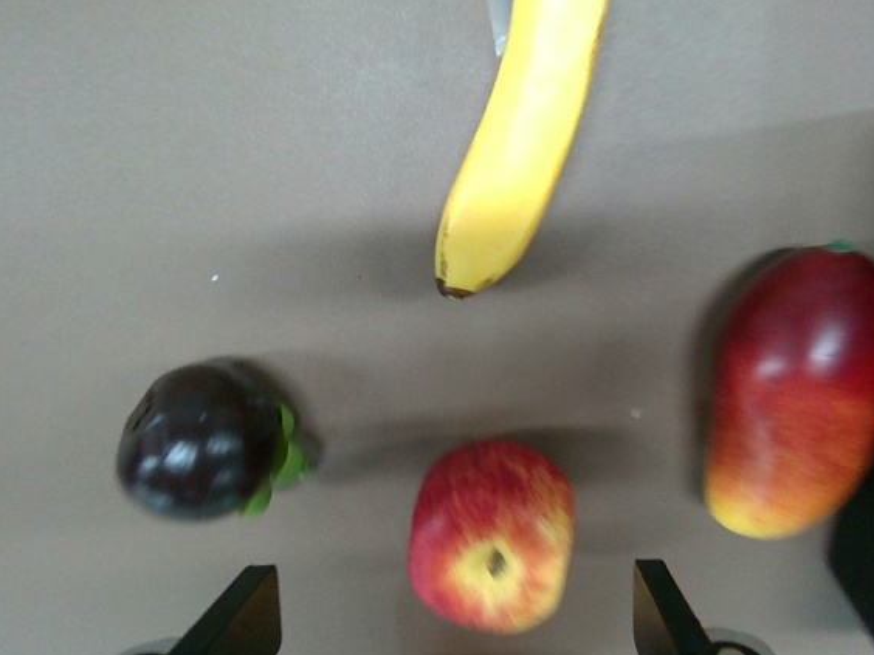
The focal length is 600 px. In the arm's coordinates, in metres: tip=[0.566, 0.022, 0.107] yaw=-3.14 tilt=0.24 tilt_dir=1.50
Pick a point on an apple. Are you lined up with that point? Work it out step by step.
Apple: at (495, 511)
Where the gripper would land: (477, 409)
Gap right in the image ≈ 0.009 m
Gap up in the image ≈ -0.016 m
Image right, in the arm's axes = (cos(yaw), sin(yaw)) = (cos(-3.14), sin(-3.14)) = (-1.000, -0.002)
Image up, in the arm's axes = (-sin(yaw), cos(yaw)) = (0.002, -1.000)
Move = gap right · image right + gap up · image up = 0.009 · (-1.000, -0.002) + (-0.016) · (0.002, -1.000) = (-0.009, 0.016) m
Goal = tip + move = (0.566, 0.022) + (-0.009, 0.016) = (0.557, 0.038) m
Length of the move = √((-0.009)² + 0.016²) = 0.018 m
Lined up (within 0.02 m)? 0.018 < 0.02, so yes
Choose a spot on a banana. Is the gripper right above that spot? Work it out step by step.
Banana: at (501, 194)
Where the gripper would land: (477, 409)
Gap right in the image ≈ 0.012 m
Gap up in the image ≈ 0.095 m
Image right, in the arm's axes = (cos(yaw), sin(yaw)) = (cos(-3.14), sin(-3.14)) = (-1.000, -0.002)
Image up, in the arm's axes = (-sin(yaw), cos(yaw)) = (0.002, -1.000)
Move = gap right · image right + gap up · image up = 0.012 · (-1.000, -0.002) + 0.095 · (0.002, -1.000) = (-0.012, -0.095) m
Goal = tip + move = (0.566, 0.022) + (-0.012, -0.095) = (0.554, -0.073) m
Length of the move = √((-0.012)² + (-0.095)²) = 0.096 m
Lined up (within 0.02 m)? 0.096 ≥ 0.02, so no
